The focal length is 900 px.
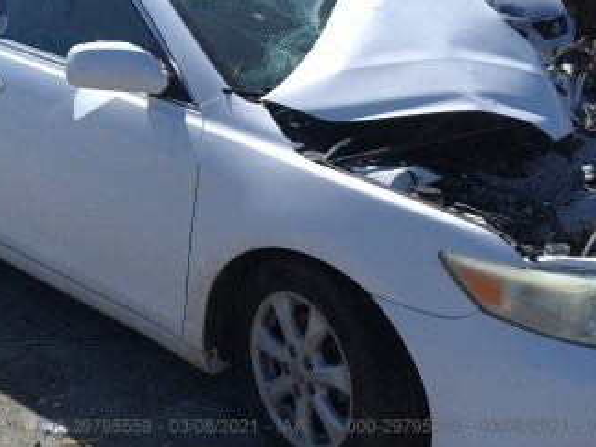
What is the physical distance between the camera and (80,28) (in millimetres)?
3252

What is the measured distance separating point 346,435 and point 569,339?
2.40 ft

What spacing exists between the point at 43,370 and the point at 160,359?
0.44 m

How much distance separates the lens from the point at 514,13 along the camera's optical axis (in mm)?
7111

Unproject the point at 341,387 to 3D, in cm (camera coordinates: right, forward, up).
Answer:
(12, 256, -47)

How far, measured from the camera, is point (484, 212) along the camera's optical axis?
249cm

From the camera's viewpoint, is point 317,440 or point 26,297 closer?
point 317,440

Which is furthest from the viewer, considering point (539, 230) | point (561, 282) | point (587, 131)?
point (587, 131)

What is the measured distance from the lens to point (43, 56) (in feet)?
10.8

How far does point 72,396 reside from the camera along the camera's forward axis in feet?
10.8

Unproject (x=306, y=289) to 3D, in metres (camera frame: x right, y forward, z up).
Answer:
(0.02, 2.54, -0.19)

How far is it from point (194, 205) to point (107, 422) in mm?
903

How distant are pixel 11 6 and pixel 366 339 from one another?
2035 millimetres

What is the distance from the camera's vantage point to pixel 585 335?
2.18 meters

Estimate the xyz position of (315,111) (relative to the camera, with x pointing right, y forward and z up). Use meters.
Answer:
(0.05, 2.67, 0.33)

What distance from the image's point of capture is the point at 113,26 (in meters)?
3.15

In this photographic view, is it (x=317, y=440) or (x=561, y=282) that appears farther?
(x=317, y=440)

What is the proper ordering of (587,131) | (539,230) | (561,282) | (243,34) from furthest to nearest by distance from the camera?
(587,131) > (243,34) > (539,230) > (561,282)

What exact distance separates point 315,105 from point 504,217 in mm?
650

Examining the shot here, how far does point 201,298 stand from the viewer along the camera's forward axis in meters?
2.82

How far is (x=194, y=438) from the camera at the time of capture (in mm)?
3041

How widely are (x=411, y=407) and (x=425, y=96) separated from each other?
37.3 inches

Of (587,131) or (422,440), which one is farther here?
(587,131)
